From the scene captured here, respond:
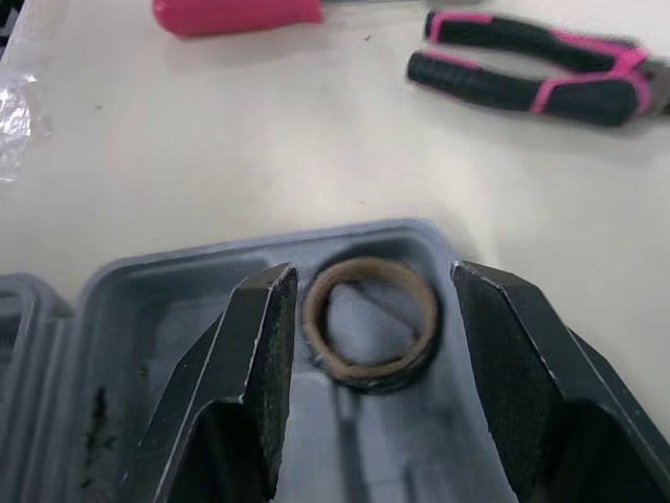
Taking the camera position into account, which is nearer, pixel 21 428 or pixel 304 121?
pixel 21 428

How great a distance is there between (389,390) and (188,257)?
0.08m

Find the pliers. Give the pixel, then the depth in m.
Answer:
(523, 85), 0.166 m

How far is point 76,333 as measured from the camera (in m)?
0.12

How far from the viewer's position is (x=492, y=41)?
0.643 ft

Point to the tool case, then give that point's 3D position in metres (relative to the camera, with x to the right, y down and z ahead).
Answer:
[127,357], at (-0.067, 0.034, 0.132)

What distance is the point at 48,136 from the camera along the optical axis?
195 mm

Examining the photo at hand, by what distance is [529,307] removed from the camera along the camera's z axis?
6.9 centimetres

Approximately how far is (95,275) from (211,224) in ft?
0.15

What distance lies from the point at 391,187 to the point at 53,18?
233mm

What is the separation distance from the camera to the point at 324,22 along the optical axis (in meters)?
0.22

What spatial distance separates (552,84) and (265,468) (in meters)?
0.17

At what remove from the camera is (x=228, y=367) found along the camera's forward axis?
6.2cm

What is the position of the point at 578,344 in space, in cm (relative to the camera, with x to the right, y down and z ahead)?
(3.7, 1.4, 6.3)

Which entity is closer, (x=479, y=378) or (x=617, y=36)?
(x=479, y=378)

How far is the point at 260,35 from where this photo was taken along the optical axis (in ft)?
0.72

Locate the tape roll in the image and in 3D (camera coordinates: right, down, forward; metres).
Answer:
(361, 369), at (0.008, 0.035, 0.122)

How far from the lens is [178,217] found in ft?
0.54

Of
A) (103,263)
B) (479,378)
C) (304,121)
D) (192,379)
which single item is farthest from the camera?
(304,121)

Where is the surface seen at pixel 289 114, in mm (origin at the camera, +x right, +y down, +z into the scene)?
(-22, -65, 192)
